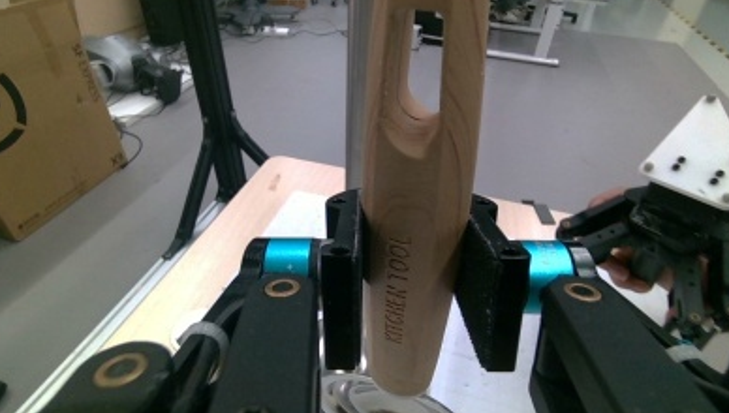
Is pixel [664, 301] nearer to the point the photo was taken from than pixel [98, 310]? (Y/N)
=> Y
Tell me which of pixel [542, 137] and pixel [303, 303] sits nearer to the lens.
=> pixel [303, 303]
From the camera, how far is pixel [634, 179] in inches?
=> 69.2 inches
